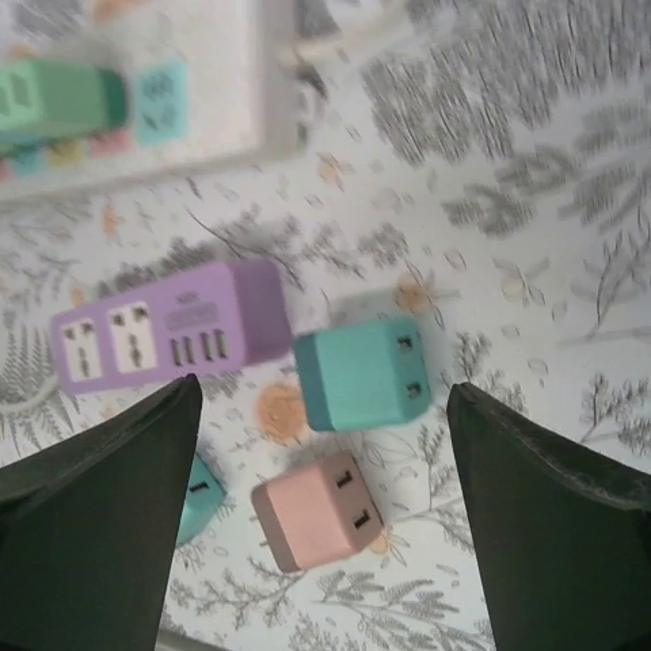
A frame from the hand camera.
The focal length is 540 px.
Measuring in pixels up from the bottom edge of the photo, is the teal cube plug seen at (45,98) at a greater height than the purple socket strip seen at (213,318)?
yes
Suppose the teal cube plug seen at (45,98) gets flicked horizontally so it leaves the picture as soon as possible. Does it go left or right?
left
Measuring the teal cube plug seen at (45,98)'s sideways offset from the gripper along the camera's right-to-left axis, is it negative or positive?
positive
